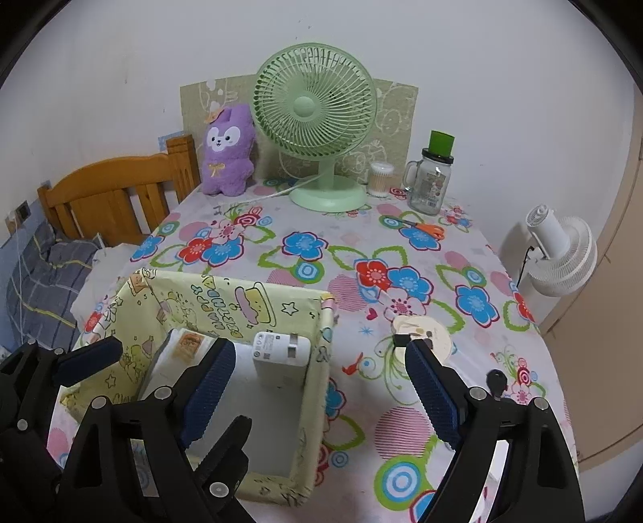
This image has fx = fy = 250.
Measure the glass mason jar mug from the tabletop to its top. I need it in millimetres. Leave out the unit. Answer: 126
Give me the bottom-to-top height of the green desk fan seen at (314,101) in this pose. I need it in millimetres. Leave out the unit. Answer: 281
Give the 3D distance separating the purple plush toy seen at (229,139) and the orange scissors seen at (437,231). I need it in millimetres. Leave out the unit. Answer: 482
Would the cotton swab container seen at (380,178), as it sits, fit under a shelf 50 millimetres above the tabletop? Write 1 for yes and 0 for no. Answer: 0
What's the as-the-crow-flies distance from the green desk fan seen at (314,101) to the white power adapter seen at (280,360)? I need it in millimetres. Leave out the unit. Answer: 347
